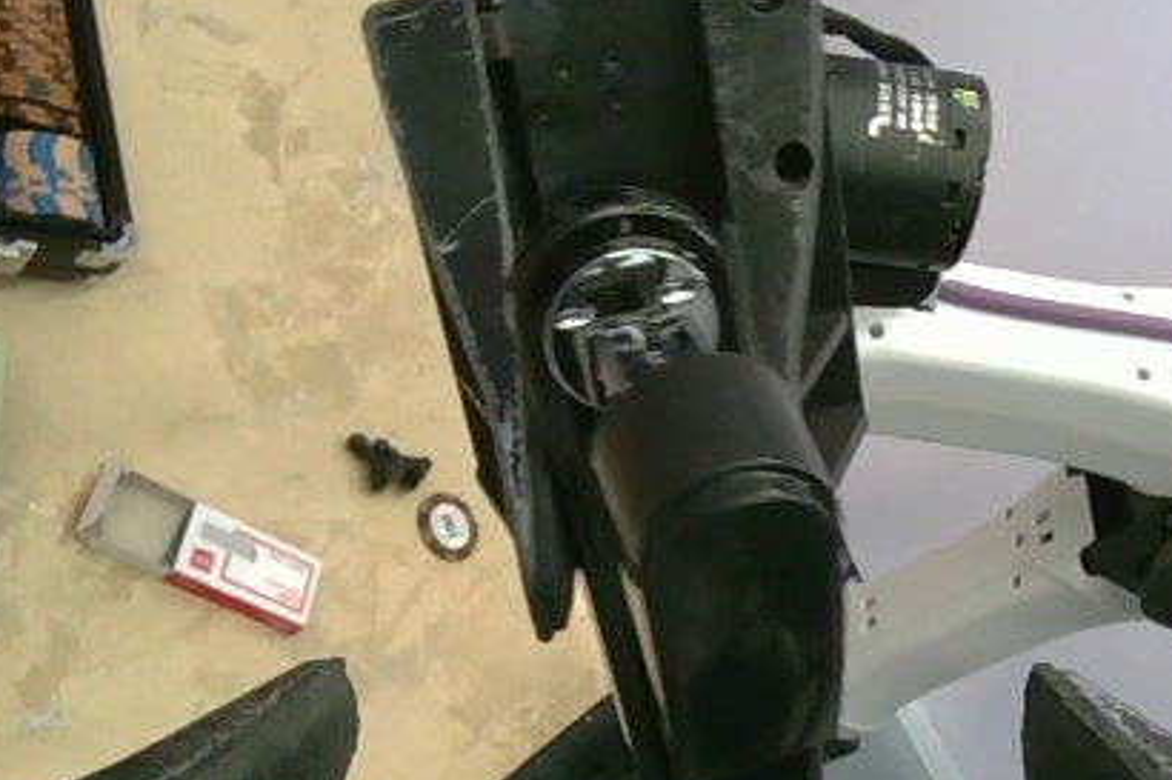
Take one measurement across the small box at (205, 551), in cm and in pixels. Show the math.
Physical size ≈ 10.7 cm
Endpoints: (89, 499), (314, 600)
Size in the image = √((314 − 89)² + (600 − 499)²) = 247 px
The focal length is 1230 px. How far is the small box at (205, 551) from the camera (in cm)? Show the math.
Distance = focal length × physical size / size in the image = 1230 × 10.7 / 247 = 53.3 cm
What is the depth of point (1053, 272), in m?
0.838
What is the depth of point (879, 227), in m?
0.338
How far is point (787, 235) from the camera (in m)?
0.225
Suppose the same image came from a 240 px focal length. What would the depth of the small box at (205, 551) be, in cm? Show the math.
Distance = focal length × physical size / size in the image = 240 × 10.7 / 247 = 10.4 cm
